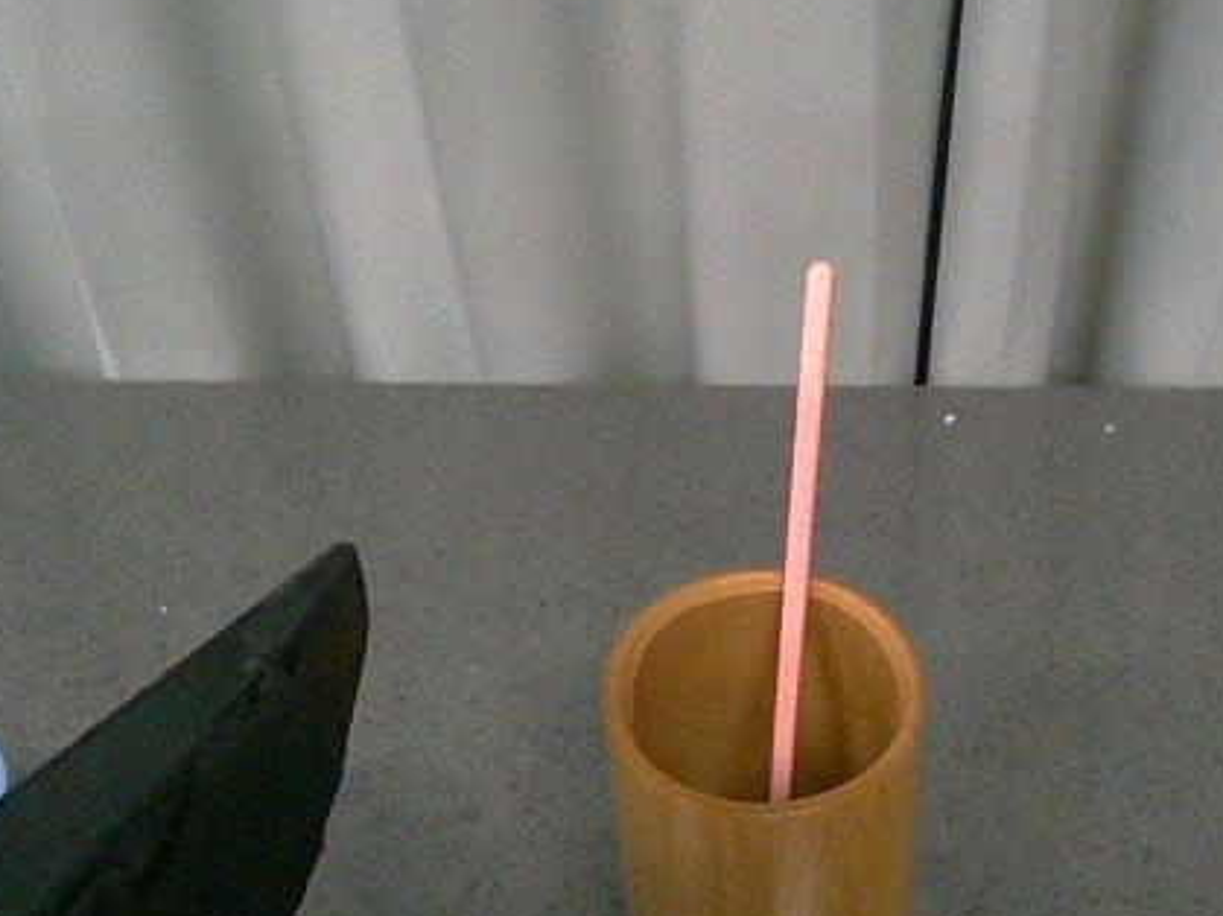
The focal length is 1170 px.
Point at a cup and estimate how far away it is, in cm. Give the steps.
Position in the image: (763, 899)
Edges: (617, 787), (915, 787)
Size in the image = 915 - 617 = 298 px
Real size ~ 7.0 cm
Depth = focal length * real size / size in the image = 1170 * 7.0 / 298 = 27.5 cm
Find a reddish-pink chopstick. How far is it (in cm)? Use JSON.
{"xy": [821, 287], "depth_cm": 30.8}
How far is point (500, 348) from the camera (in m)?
0.649
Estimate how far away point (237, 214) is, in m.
0.641
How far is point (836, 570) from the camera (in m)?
0.518
